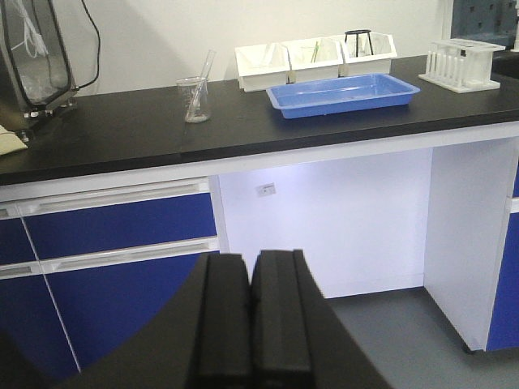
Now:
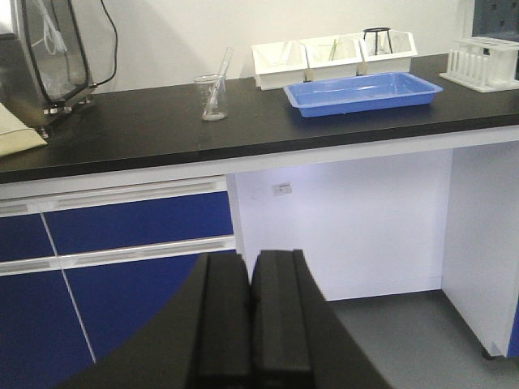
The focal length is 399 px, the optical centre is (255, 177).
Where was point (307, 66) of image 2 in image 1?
[290, 68]
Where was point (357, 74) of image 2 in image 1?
[338, 75]
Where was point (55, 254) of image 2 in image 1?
[37, 258]
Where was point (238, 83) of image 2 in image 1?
[222, 85]
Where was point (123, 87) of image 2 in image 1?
[106, 90]
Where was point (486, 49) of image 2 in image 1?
[463, 51]
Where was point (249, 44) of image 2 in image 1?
[232, 47]
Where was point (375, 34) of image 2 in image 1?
[355, 36]
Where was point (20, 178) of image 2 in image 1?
[0, 182]
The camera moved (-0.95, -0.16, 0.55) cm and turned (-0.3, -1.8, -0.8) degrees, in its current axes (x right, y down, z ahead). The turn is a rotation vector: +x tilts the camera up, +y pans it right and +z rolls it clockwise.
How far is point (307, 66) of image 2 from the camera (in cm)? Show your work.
Same point in image 1: (290, 68)
Lens distortion: small
With the camera's turn undone = (290, 68) rotated by (0.3, 1.8, 0.8) degrees = (304, 66)
Shift in x = 304 - 307 = -3 px, too small to triangulate
Estimated depth ≈ 117.2 cm
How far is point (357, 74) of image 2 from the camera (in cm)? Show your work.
Same point in image 1: (338, 75)
Lens distortion: small
With the camera's turn undone = (338, 75) rotated by (0.3, 1.8, 0.8) degrees = (353, 73)
Shift in x = 353 - 357 = -4 px, too small to triangulate
Estimated depth ≈ 122.8 cm
